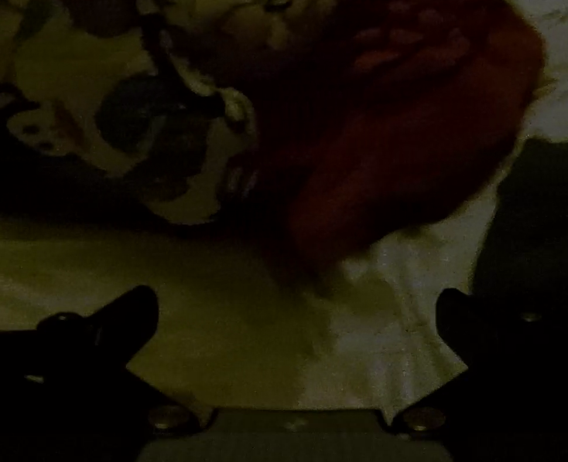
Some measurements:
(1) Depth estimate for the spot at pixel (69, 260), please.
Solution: The spot at pixel (69, 260) sits 20.0 cm from the camera.
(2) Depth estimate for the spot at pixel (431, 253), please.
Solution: The spot at pixel (431, 253) sits 27.7 cm from the camera.
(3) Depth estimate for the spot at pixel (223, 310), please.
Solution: The spot at pixel (223, 310) sits 24.6 cm from the camera.
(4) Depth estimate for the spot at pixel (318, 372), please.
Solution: The spot at pixel (318, 372) sits 24.8 cm from the camera.
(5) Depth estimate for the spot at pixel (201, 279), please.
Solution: The spot at pixel (201, 279) sits 25.0 cm from the camera.
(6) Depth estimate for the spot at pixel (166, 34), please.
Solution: The spot at pixel (166, 34) sits 20.2 cm from the camera.
